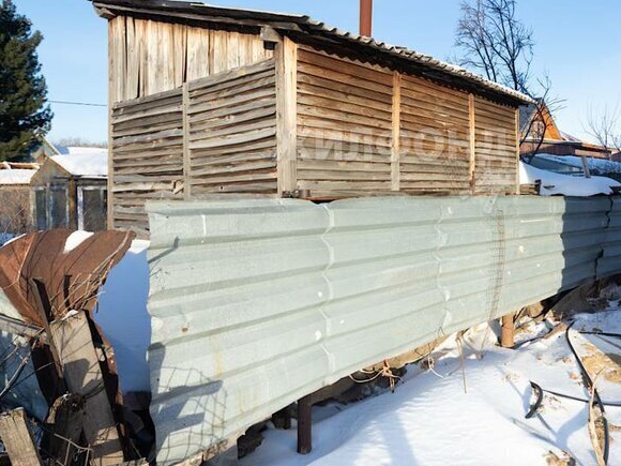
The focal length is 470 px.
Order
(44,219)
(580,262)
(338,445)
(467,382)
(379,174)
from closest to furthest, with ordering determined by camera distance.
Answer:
(338,445) < (467,382) < (580,262) < (379,174) < (44,219)

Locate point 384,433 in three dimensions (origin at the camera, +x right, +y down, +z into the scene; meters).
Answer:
(0.54, 1.39, 3.32)

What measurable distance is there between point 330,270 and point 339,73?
13.8ft

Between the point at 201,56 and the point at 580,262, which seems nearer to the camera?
the point at 580,262

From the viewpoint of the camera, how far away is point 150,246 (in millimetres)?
2550

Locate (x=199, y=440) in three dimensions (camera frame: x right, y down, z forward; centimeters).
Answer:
(-57, 111, 274)

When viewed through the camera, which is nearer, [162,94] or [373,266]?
[373,266]

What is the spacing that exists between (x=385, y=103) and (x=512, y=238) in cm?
334

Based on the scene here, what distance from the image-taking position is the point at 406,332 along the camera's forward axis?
3.93 meters

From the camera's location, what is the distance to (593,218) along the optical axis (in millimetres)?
6294

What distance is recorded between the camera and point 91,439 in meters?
2.77

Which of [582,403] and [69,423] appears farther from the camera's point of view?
[582,403]

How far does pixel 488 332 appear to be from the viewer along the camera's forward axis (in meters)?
5.80

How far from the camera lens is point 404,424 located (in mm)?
3437

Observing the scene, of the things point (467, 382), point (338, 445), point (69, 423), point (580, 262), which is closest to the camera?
point (69, 423)

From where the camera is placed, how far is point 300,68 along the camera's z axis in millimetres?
6258

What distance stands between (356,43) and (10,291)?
5.08 m

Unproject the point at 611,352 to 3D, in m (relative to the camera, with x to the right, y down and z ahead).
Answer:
(3.45, 1.38, 4.96)

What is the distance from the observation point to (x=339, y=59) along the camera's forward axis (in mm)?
6653

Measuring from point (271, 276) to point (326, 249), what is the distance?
48 cm

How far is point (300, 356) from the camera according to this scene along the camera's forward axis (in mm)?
3187

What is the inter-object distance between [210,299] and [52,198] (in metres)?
17.0

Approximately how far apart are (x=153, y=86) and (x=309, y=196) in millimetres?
3730
